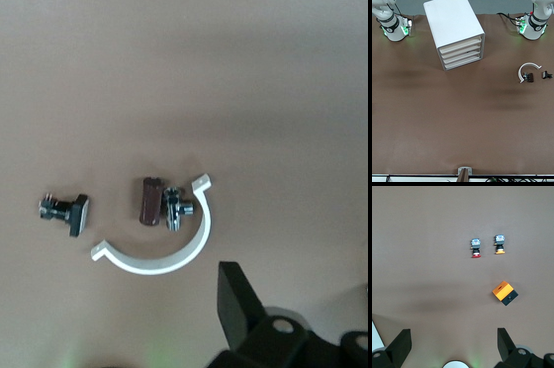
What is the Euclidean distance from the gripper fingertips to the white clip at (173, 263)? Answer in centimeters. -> 41.3 centimeters.
